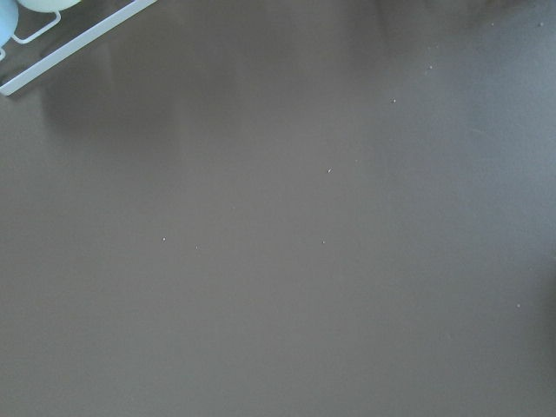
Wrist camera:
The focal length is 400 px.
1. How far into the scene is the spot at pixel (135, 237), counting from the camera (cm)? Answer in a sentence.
The camera is separated from the spot at pixel (135, 237) by 36.5 cm.
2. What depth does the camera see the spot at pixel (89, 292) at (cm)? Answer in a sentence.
The camera is separated from the spot at pixel (89, 292) by 36.0 cm.
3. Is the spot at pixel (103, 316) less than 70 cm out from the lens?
yes
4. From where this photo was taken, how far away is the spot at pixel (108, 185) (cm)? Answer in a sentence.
In camera coordinates, the spot at pixel (108, 185) has a depth of 36.9 cm.
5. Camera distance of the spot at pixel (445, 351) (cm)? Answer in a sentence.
From the lens, the spot at pixel (445, 351) is about 36.0 cm away.
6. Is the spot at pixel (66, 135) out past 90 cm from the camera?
no
